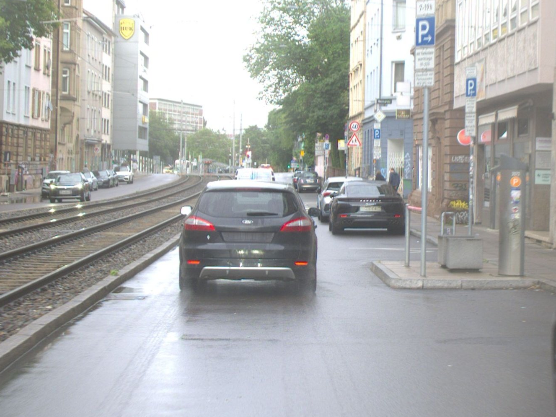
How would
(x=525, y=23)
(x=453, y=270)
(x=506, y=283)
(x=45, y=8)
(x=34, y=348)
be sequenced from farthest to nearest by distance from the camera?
(x=45, y=8) → (x=525, y=23) → (x=453, y=270) → (x=506, y=283) → (x=34, y=348)

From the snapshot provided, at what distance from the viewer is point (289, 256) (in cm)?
1762

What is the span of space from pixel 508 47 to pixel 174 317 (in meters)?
22.1

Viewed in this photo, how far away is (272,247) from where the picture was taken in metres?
17.6

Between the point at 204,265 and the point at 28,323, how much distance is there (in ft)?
11.0

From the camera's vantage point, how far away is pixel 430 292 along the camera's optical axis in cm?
1981

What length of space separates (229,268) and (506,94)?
2021 centimetres

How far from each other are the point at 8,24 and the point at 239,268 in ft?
155

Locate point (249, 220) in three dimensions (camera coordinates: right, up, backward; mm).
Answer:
(-345, -148, -17574)

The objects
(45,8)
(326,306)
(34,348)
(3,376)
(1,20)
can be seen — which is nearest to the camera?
(3,376)

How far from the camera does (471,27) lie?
43664 millimetres

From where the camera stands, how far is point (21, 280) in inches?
844

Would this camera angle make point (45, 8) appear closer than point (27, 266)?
No

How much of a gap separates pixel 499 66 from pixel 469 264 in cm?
1702

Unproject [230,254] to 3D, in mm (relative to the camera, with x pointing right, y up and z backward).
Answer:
(-580, -554, -17585)

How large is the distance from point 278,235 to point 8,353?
6.25 meters

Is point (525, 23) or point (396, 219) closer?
point (525, 23)

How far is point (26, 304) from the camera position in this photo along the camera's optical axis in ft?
55.8

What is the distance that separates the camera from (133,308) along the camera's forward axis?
16780 mm

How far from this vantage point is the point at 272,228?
1769 centimetres

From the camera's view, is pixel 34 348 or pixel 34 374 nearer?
pixel 34 374

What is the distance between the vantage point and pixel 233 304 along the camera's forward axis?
17648 millimetres

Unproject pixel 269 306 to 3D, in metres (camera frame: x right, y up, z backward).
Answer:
(-0.11, -1.17, -17.18)
